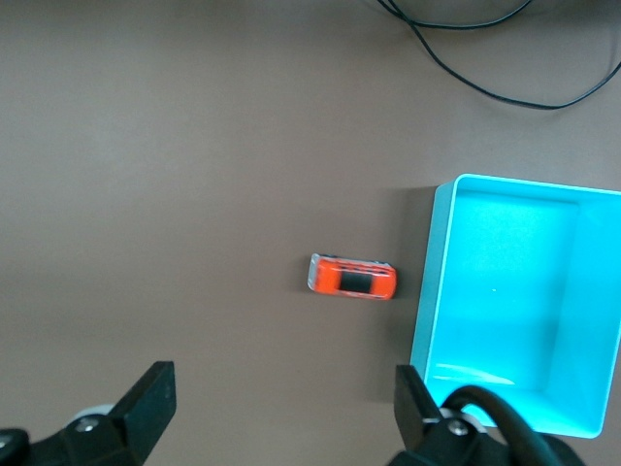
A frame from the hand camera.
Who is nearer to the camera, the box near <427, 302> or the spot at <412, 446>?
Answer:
spot at <412, 446>
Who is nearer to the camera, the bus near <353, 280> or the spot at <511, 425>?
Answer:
spot at <511, 425>
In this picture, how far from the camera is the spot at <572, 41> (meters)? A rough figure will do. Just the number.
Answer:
0.54
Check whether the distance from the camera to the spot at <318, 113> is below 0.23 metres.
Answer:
No.
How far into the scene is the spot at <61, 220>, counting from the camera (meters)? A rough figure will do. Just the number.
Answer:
0.56
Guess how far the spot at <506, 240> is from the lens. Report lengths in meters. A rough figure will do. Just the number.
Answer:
0.56
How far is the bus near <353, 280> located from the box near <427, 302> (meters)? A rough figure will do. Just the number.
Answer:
0.11
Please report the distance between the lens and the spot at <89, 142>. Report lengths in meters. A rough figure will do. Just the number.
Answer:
0.55
